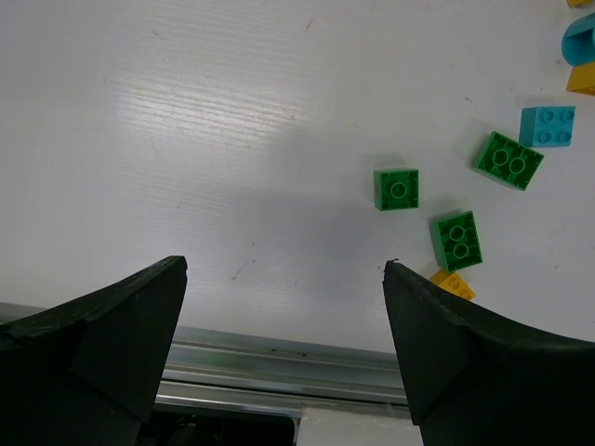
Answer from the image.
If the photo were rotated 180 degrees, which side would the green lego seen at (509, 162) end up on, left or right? Left
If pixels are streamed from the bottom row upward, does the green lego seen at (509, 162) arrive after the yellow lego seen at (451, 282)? Yes
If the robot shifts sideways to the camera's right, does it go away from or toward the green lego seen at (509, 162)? Toward
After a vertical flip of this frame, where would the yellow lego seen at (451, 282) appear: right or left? Right
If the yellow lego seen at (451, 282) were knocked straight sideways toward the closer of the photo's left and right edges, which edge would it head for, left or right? Right
